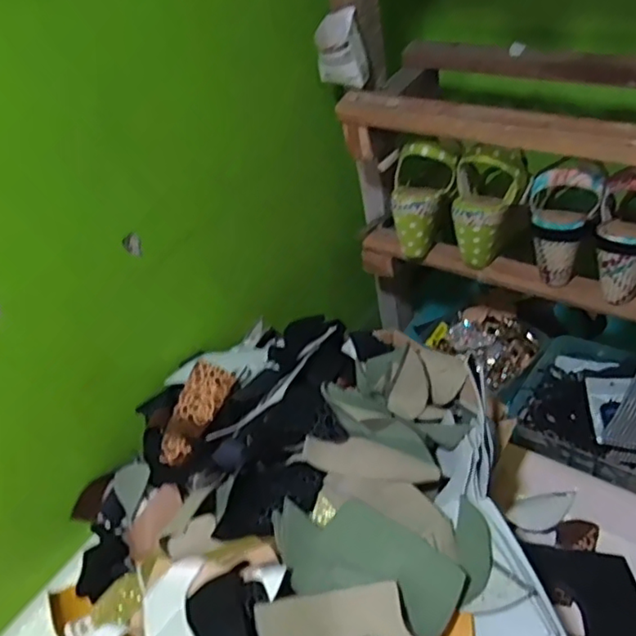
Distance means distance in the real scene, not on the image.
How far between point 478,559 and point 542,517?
171mm

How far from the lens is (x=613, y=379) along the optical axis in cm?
80.6

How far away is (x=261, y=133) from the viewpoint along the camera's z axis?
0.907 m

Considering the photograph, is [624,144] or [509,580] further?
[624,144]

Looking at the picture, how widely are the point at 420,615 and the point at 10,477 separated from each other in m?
0.430

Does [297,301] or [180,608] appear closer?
[180,608]

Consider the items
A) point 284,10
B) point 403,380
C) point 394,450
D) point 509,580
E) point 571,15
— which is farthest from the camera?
point 571,15

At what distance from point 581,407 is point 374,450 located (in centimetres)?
38.5

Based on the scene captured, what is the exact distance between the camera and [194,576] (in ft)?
1.691

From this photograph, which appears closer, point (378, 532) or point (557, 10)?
point (378, 532)

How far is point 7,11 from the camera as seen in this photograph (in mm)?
504

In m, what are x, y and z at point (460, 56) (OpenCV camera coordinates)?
(0.185, -0.336, 0.792)

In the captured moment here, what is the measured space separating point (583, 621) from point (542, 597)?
0.142m

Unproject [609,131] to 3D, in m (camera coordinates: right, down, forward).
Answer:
(0.277, -0.177, 0.574)

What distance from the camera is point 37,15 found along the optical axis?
1.733 ft

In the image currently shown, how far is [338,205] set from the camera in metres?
0.959

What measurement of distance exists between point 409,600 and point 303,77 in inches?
27.11

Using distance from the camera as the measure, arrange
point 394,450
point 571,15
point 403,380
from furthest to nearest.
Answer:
point 571,15
point 403,380
point 394,450

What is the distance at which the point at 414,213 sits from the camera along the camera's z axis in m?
0.750

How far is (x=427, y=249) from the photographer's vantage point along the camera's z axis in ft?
2.599

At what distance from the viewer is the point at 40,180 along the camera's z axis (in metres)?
0.591

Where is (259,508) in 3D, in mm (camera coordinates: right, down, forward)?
(-51, 166, 536)

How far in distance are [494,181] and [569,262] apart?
0.230 m
